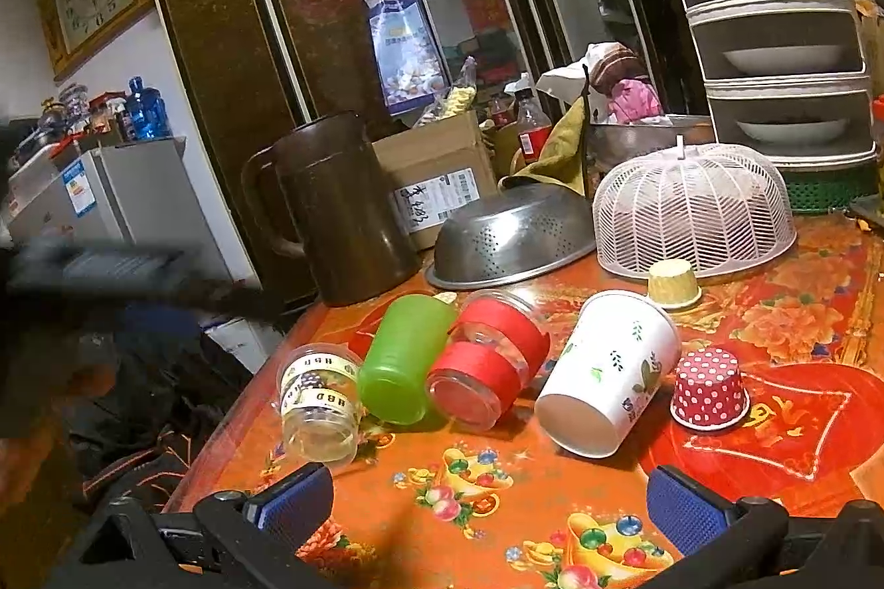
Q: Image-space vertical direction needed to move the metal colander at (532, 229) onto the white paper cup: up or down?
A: Down.
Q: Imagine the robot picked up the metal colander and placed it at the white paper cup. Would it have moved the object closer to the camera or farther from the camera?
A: Closer.
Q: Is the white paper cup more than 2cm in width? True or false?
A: True.
